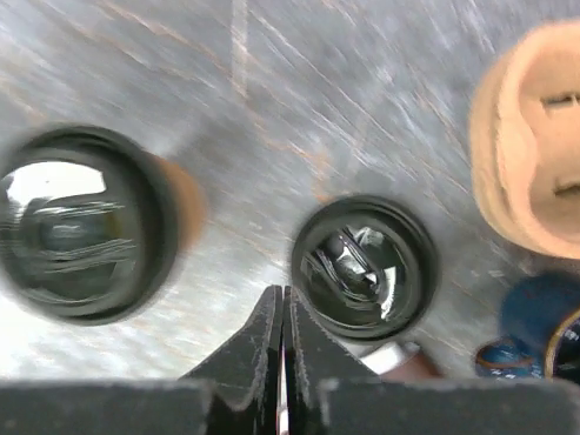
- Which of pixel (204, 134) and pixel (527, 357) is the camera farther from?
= pixel (204, 134)
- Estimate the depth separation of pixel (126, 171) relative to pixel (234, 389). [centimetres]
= 11.6
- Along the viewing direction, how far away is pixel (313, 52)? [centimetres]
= 27.8
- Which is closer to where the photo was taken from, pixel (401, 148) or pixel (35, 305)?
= pixel (35, 305)
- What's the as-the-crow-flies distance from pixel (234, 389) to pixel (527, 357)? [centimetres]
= 19.8
